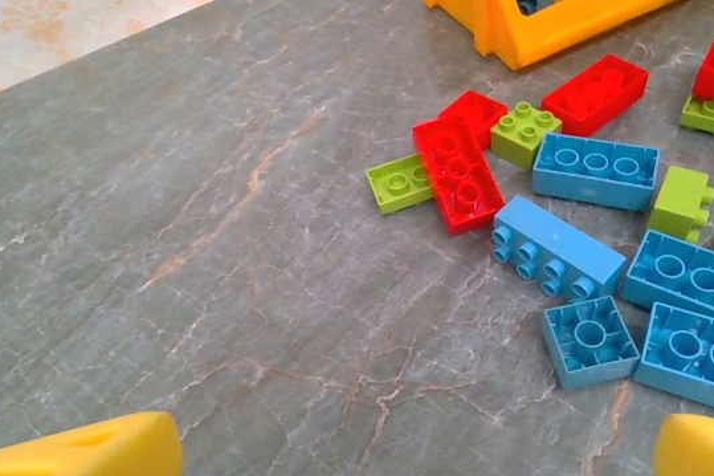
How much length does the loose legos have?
67 millimeters
